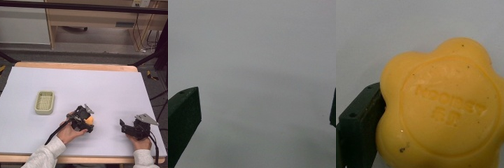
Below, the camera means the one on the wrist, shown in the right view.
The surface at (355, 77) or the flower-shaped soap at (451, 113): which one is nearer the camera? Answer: the flower-shaped soap at (451, 113)
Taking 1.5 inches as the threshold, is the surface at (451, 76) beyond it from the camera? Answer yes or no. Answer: yes
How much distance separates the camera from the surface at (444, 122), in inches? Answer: 2.4 inches
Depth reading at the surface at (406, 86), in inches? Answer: 2.5 inches
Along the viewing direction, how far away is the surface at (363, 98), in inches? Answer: 3.1 inches
